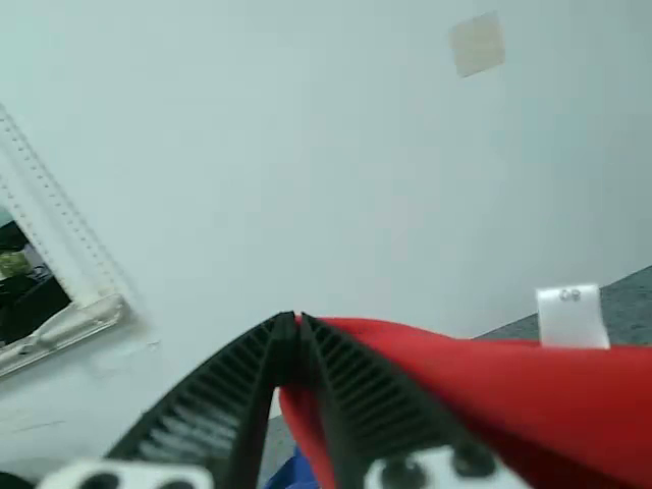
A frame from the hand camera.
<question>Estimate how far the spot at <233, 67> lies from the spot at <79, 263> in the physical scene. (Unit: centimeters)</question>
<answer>Somewhere around 32.2 centimeters.</answer>
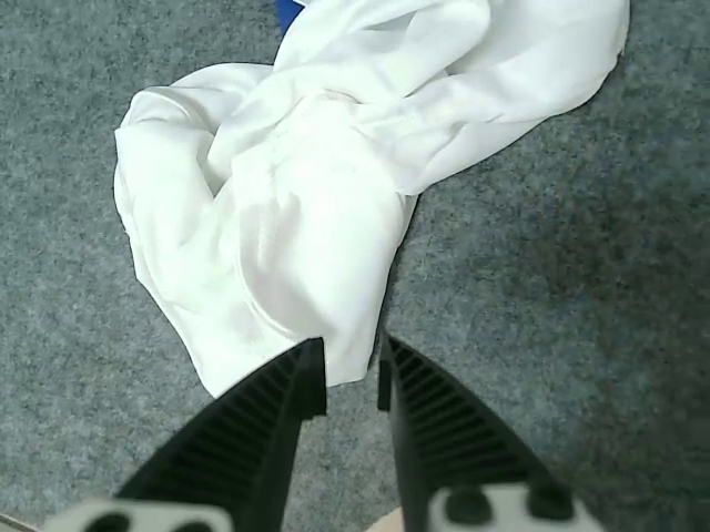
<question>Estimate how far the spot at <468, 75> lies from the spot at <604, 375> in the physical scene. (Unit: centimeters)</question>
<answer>Somewhere around 14.4 centimeters.</answer>
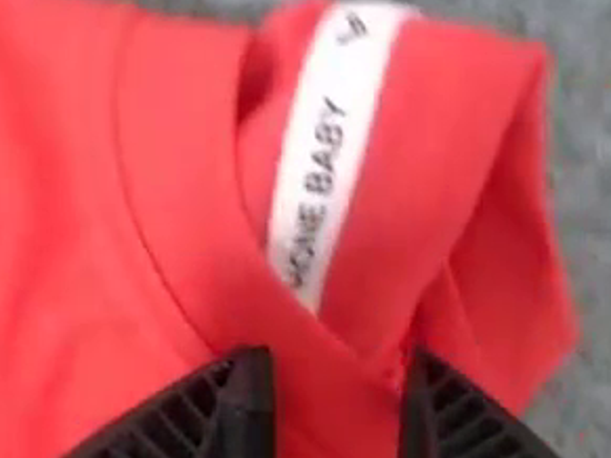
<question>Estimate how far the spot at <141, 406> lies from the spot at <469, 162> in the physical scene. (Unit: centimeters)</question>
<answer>Somewhere around 5.5 centimeters.</answer>
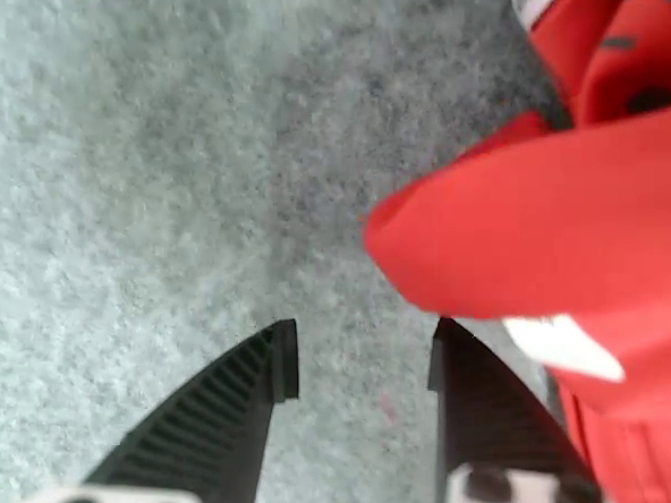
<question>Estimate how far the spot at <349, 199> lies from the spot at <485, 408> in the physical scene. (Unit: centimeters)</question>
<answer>Somewhere around 7.7 centimeters.</answer>
